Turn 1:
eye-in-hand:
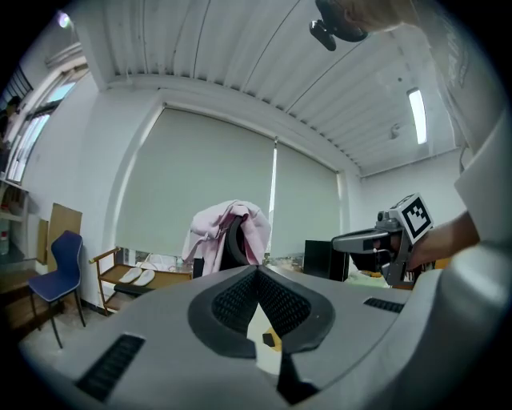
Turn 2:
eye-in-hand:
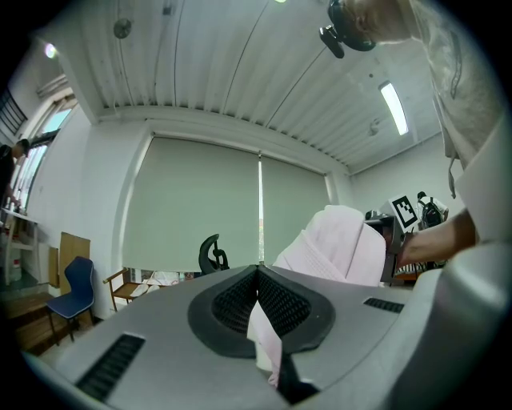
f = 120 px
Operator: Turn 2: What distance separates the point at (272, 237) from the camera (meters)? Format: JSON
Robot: {"estimate_m": 1.76}
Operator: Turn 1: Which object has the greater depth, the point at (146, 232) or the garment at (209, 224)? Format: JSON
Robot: {"estimate": "point at (146, 232)"}
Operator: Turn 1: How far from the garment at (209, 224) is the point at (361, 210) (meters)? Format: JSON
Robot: {"estimate_m": 3.54}
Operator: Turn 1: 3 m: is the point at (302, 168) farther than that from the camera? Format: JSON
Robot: {"estimate": false}
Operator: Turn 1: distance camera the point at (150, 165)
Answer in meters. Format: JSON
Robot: {"estimate_m": 1.08}
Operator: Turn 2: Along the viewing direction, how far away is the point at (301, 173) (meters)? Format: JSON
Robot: {"estimate_m": 2.37}
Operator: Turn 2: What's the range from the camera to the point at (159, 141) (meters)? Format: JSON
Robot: {"estimate_m": 1.42}
